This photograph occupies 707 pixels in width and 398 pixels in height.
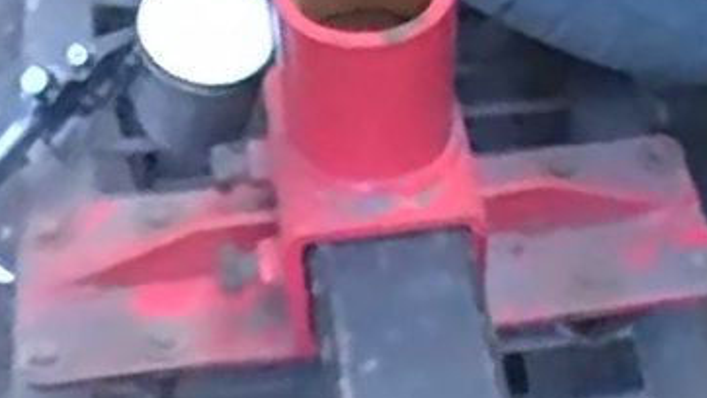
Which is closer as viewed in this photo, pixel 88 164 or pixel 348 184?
pixel 348 184

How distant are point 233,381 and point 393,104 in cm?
47.6

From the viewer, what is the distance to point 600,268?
0.758 metres

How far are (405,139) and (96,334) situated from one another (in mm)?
194

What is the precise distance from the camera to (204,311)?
29.72 inches

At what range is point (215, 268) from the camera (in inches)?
29.94

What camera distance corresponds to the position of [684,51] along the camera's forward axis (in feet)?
2.848

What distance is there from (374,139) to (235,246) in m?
0.102

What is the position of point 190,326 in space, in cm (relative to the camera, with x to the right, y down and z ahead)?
(-8.4, 6.6, 74.7)

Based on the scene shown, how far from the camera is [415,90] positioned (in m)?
0.671

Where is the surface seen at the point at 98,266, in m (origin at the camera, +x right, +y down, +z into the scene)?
(-0.135, 0.036, 0.769)

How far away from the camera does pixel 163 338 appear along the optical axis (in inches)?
28.80

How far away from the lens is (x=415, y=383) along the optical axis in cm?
62.4

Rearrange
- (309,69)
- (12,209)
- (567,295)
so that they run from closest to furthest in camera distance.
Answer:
(309,69)
(567,295)
(12,209)

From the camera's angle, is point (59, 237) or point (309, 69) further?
point (59, 237)

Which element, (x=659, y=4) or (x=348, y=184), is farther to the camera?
(x=659, y=4)

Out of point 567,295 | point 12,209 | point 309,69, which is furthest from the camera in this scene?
point 12,209

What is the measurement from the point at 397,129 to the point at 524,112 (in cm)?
31.9

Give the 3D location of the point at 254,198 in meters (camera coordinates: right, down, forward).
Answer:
(-0.053, -0.001, 0.775)

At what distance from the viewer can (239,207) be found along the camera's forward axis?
783mm

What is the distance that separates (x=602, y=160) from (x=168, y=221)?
0.819ft

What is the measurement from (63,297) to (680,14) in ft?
1.303

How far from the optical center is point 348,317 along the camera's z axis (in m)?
0.649
